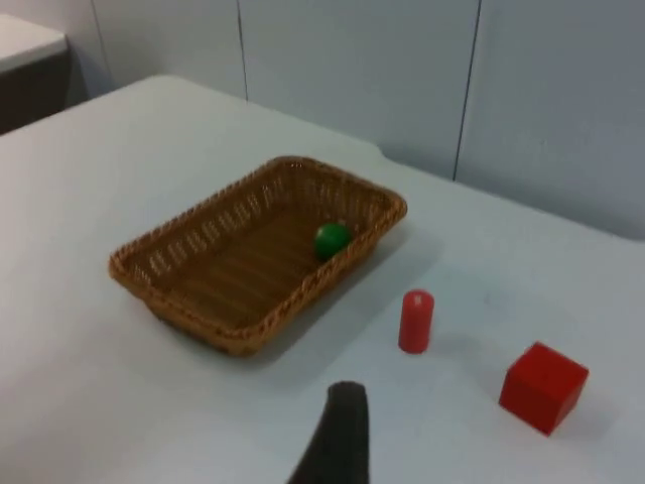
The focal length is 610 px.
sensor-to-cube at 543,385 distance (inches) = 19.7
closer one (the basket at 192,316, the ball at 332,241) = basket
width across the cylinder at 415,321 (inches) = 1.1
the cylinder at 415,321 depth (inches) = 22.2
